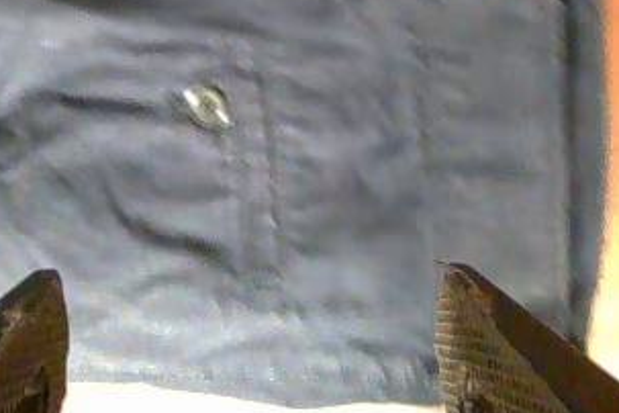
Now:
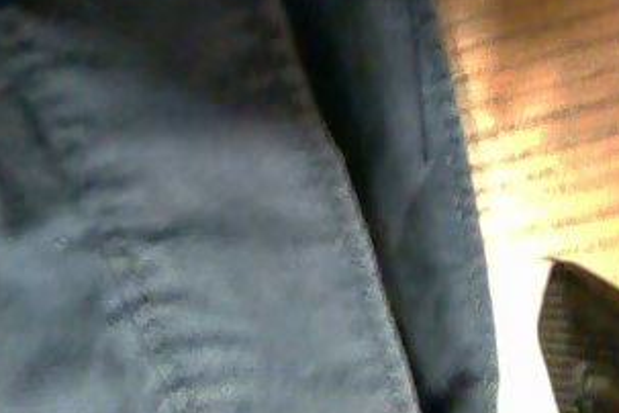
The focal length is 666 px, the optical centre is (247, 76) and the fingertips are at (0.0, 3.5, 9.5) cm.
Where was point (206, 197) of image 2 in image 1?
[492, 153]
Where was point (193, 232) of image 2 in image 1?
[480, 171]
